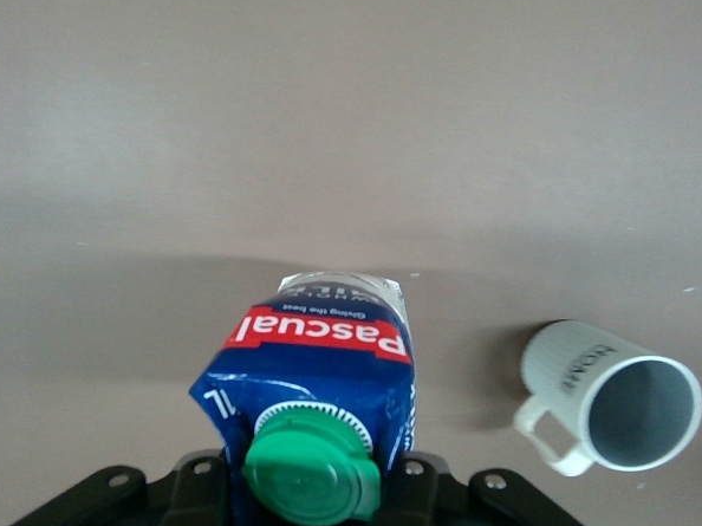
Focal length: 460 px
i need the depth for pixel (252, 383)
About 11.5 cm
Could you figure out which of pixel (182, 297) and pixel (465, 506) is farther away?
Pixel (182, 297)
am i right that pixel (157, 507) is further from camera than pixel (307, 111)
No
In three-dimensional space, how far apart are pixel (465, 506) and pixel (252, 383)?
About 6.0 cm
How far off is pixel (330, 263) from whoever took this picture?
About 36.1 cm
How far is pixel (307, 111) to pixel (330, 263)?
About 11.5 cm
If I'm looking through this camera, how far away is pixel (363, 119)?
About 34.8 cm
